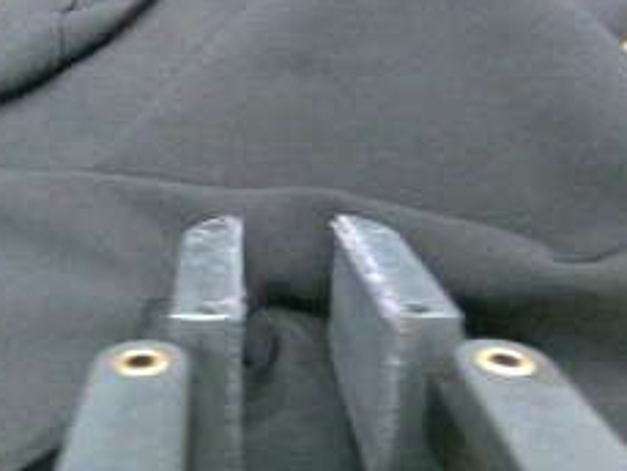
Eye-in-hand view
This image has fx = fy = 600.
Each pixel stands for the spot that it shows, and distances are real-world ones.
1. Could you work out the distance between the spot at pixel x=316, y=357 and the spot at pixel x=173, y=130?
roughly 60 millimeters
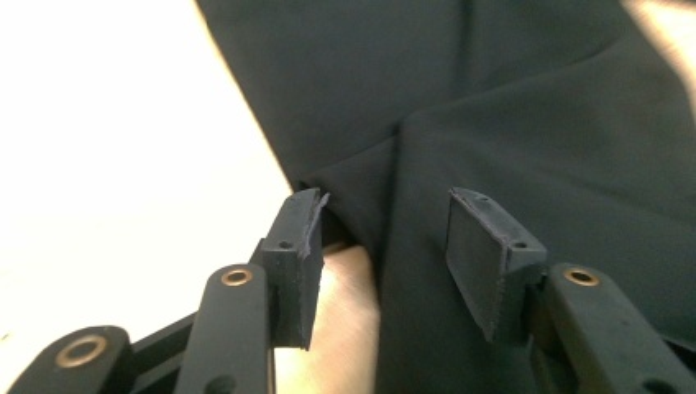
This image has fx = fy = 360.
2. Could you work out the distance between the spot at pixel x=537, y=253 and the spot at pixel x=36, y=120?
roughly 225 millimeters
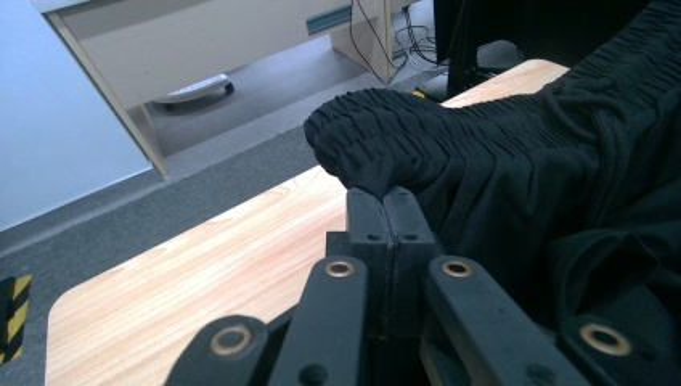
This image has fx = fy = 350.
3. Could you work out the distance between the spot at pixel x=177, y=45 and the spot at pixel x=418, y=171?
roughly 1371 millimeters
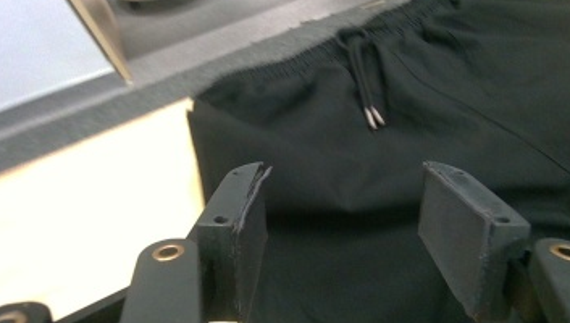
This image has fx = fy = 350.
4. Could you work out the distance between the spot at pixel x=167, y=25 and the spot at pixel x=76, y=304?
roughly 1609 millimeters
